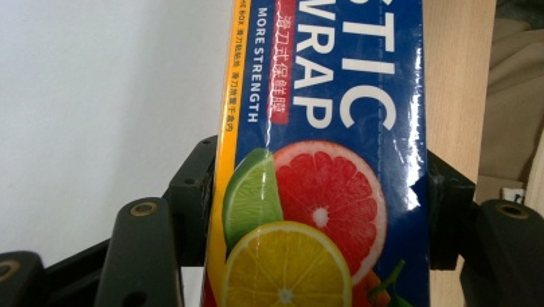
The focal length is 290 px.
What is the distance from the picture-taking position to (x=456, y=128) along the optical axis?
208mm

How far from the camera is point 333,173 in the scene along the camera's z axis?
75 mm

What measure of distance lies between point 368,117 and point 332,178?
20mm

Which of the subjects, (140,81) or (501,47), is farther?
(501,47)

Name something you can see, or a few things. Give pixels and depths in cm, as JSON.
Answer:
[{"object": "box", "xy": [328, 125], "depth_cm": 7.7}]

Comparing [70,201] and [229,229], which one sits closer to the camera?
[229,229]

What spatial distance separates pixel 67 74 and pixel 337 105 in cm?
17.8

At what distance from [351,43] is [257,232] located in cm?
5.8

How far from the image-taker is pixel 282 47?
8.2 centimetres

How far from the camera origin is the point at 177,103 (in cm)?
18.1

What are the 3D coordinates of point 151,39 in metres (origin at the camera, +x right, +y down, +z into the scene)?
(-0.077, -0.072, 0.185)

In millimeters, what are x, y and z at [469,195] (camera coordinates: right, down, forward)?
(50, 10, 72)

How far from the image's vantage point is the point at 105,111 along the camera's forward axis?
177 millimetres

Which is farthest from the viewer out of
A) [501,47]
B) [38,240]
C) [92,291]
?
[501,47]

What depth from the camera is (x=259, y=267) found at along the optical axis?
70 mm

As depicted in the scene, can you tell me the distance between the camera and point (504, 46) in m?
0.24

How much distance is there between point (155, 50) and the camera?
18.4 centimetres

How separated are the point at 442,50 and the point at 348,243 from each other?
21.0 cm
